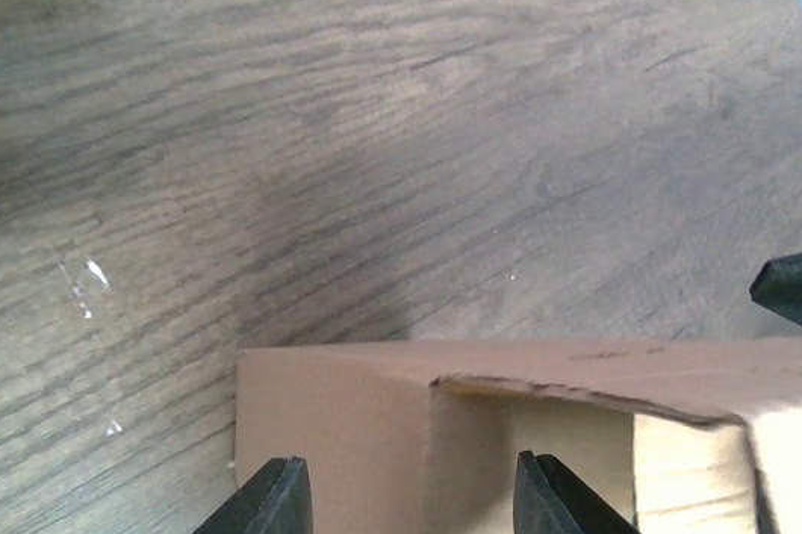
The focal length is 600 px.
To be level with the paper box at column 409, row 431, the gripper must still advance 1 cm.
